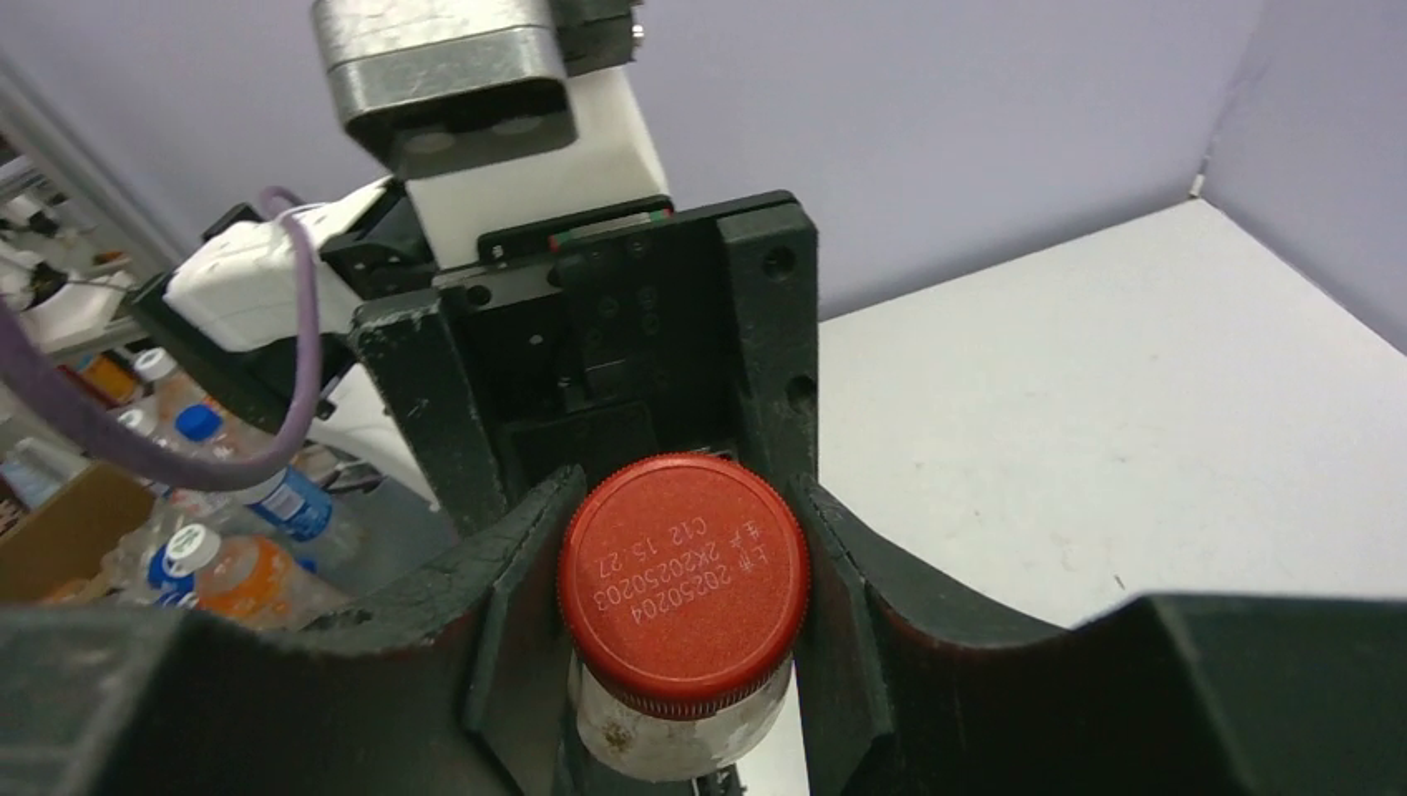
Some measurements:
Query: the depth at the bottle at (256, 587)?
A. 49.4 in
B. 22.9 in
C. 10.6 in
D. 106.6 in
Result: B. 22.9 in
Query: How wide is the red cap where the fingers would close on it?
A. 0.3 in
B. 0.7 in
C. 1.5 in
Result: C. 1.5 in
